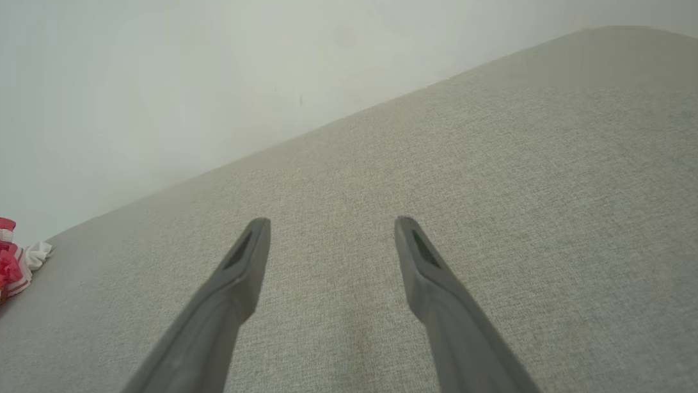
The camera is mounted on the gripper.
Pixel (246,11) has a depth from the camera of 19.0 in.
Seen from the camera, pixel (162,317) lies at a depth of 9.1 in.
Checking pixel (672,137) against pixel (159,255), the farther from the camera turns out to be pixel (159,255).
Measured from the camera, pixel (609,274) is 5.8 in away.
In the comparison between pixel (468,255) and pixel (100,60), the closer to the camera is pixel (468,255).
